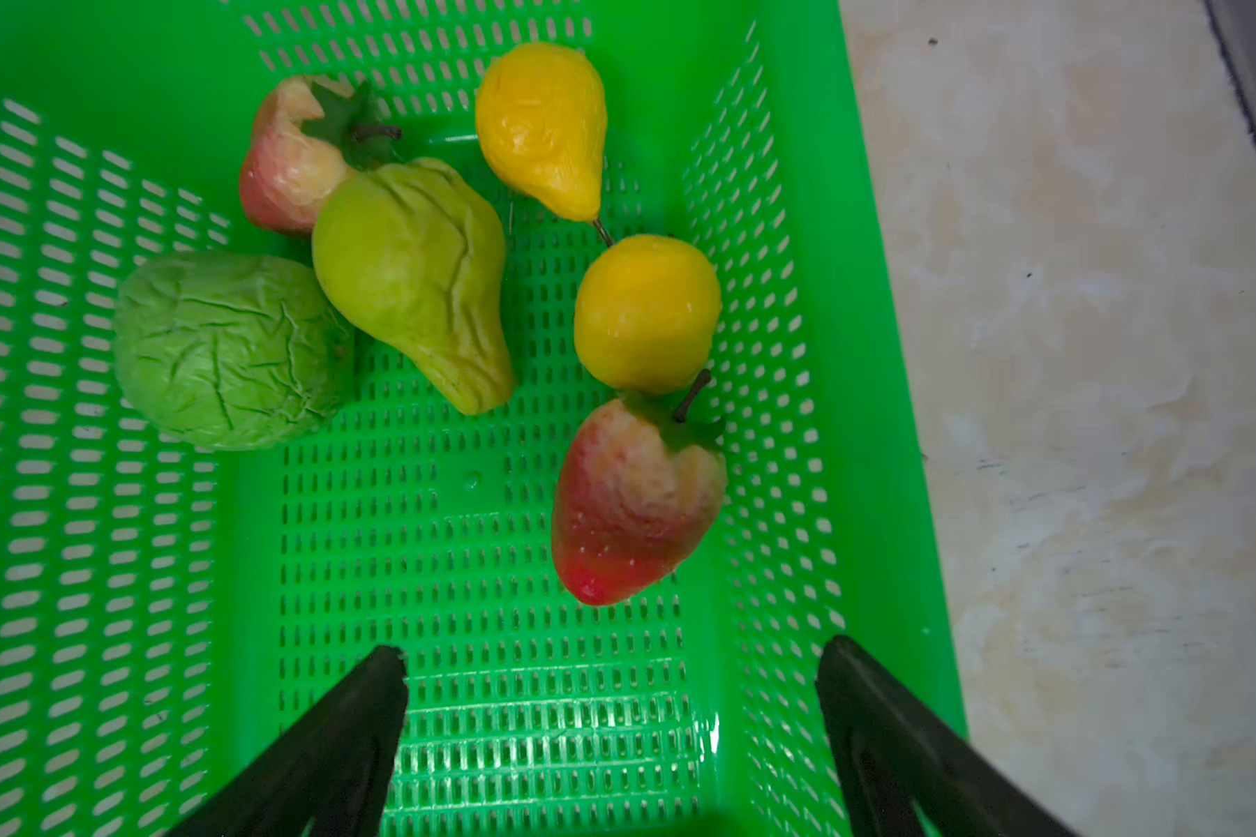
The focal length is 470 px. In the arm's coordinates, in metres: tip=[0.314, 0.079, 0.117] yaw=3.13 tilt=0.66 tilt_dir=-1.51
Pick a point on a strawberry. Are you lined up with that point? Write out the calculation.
Strawberry: pixel (633, 501)
Going straight down, the gripper lands at: (619, 592)
Offset right in the image: about 0.005 m
Offset up in the image: about 0.029 m
Image right, in the arm's axes = (cos(yaw), sin(yaw)) = (cos(3.13), sin(3.13)) = (-1.000, 0.012)
Image up, in the arm's axes = (-sin(yaw), cos(yaw)) = (-0.012, -1.000)
Move = offset right * image right + offset up * image up = 0.005 * (-1.000, 0.012) + 0.029 * (-0.012, -1.000) = (-0.005, -0.029) m
Goal = tip + move = (0.314, 0.079) + (-0.005, -0.029) = (0.309, 0.050) m
Distance to move = sqrt((-0.005)^2 + (-0.029)^2) = 0.029 m
Lined up (within 0.02 m)? 0.029 >= 0.02, so no
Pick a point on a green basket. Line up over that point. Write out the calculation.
Green basket: pixel (857, 362)
Going straight down, the gripper lands at: (619, 592)
Offset right in the image: about 0.059 m
Offset up in the image: about 0.060 m
Image right, in the arm's axes = (cos(yaw), sin(yaw)) = (cos(3.13), sin(3.13)) = (-1.000, 0.012)
Image up, in the arm's axes = (-sin(yaw), cos(yaw)) = (-0.012, -1.000)
Move = offset right * image right + offset up * image up = 0.059 * (-1.000, 0.012) + 0.060 * (-0.012, -1.000) = (-0.060, -0.059) m
Goal = tip + move = (0.314, 0.079) + (-0.060, -0.059) = (0.254, 0.020) m
Distance to move = sqrt((-0.060)^2 + (-0.059)^2) = 0.084 m
Lined up to begin with (within 0.02 m)? 0.084 >= 0.02, so no
